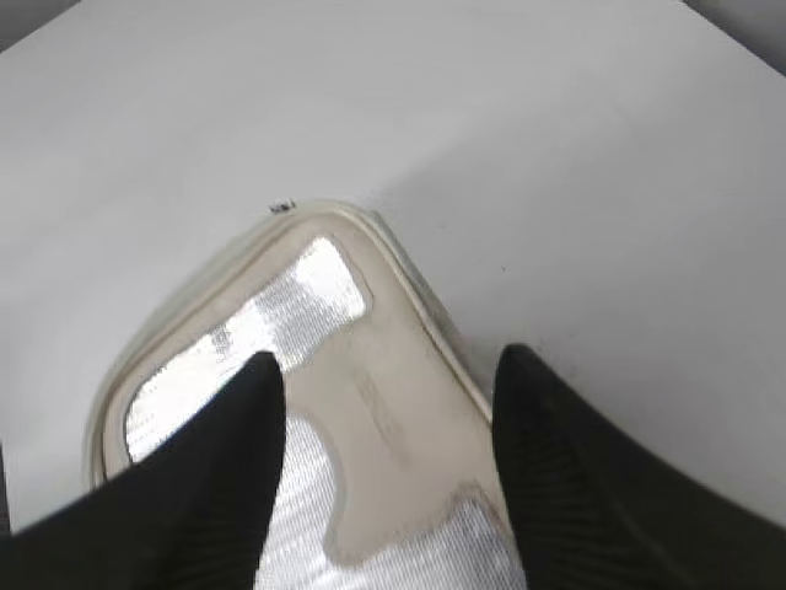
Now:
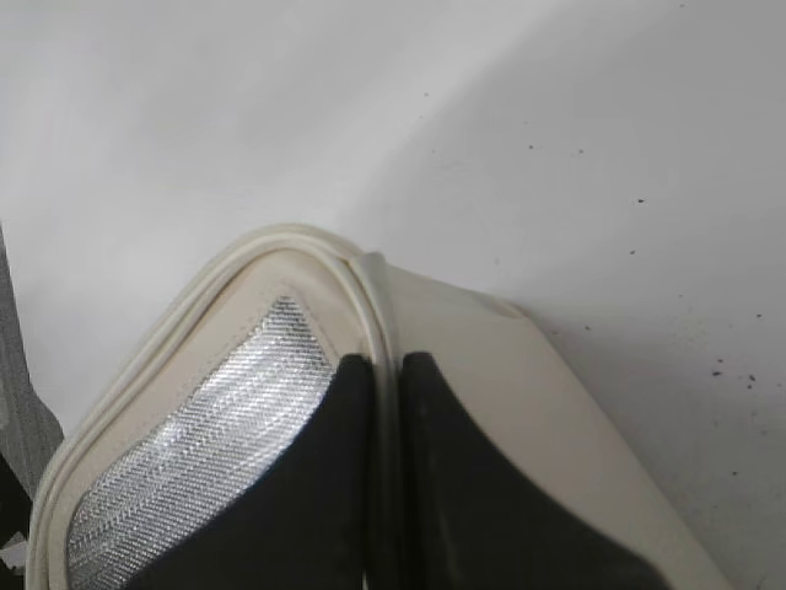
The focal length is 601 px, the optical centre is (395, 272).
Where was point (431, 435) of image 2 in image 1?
on the gripper
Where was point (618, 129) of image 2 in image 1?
[498, 202]
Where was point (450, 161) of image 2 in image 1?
[392, 212]
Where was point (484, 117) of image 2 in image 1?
[417, 188]
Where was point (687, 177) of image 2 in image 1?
[534, 231]
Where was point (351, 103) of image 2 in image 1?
[325, 172]
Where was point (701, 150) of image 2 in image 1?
[543, 217]
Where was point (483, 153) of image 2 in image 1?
[415, 209]
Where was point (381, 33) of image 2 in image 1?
[352, 131]
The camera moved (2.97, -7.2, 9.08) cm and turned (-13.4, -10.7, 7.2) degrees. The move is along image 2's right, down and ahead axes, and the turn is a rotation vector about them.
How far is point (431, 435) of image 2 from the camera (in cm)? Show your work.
Same point in image 1: it moves with the camera, so can't triangulate
Depth by eye ≈ 8.6 cm
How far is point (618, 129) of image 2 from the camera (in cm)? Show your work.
Same point in image 1: (498, 202)
Lens distortion: small
With the camera's turn undone = (498, 202) rotated by (13.4, 10.7, -7.2) degrees = (609, 23)
Parallax in y = 23 - 129 = -106 px
Pixels from centre = 23 - 272 = -249 px
Depth = (focal length * move down - pixels from centre * move ahead) / parallax = (601 * (-7.2) - (-249) * 9.08) / (-106) = (-4327.2 - (-2260.92)) / (-106) = -2066.28 / (-106) = 19.5 cm
